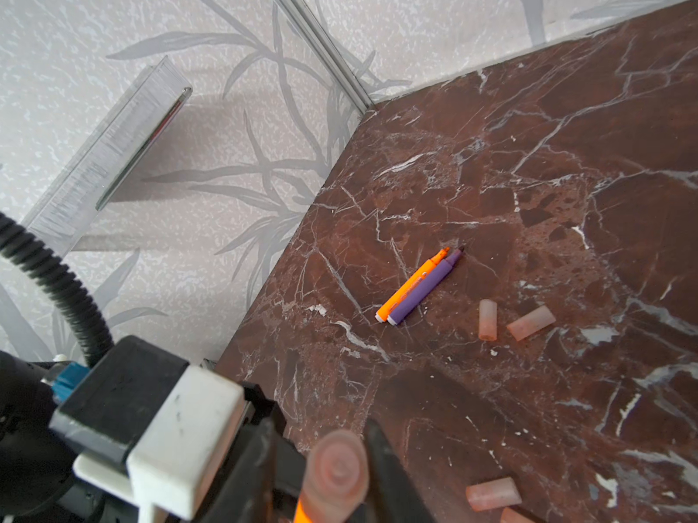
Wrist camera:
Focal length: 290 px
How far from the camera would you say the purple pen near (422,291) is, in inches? 14.8 in
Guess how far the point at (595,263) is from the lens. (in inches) 11.5 in
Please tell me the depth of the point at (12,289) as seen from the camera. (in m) 0.441 m
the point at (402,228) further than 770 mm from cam nope
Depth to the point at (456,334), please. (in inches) 13.2 in
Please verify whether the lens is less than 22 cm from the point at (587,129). nope
